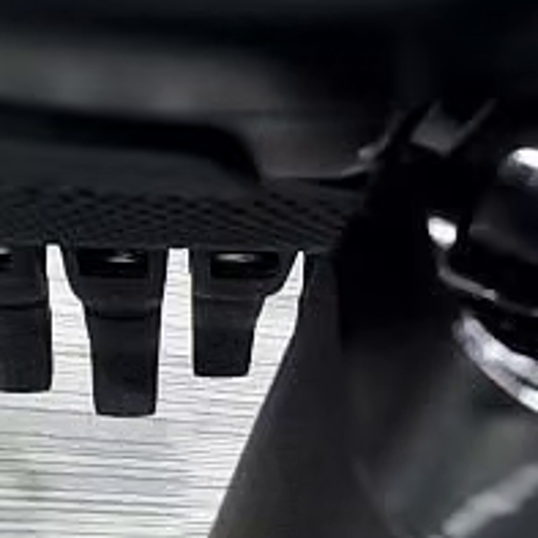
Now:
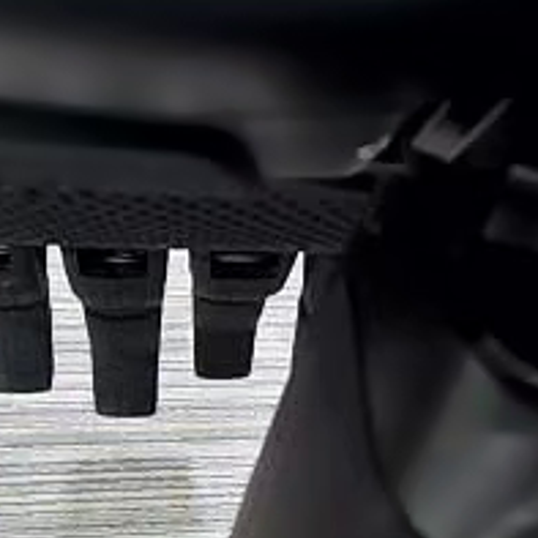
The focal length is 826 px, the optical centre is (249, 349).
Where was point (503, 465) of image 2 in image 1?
moved
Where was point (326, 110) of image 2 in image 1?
on the gripper
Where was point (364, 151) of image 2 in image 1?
on the gripper
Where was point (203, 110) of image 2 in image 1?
on the gripper
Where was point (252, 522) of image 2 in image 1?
on the gripper
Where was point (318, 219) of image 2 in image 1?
on the gripper
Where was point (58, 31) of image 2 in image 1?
on the gripper
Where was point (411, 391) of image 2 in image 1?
on the gripper
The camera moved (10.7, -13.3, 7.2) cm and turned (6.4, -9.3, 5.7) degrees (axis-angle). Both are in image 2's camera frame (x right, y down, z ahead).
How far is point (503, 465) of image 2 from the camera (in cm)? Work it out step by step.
In image 1: it moved, so can't triangulate
Depth ≈ 7.2 cm
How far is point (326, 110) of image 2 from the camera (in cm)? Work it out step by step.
In image 1: it moves with the camera, so can't triangulate
Depth ≈ 6.3 cm
